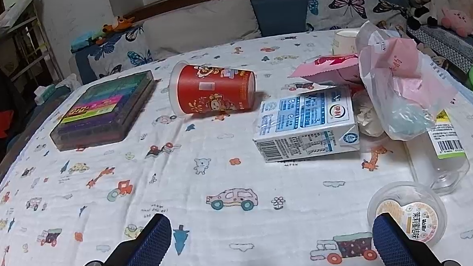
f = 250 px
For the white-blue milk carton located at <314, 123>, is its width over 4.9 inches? nope
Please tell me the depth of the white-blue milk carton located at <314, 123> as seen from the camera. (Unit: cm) 24.3
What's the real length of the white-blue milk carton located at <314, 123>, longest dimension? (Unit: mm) 103
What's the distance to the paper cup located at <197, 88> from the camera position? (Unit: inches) 13.3
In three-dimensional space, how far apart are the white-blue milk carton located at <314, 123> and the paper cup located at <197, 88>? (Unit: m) 0.184
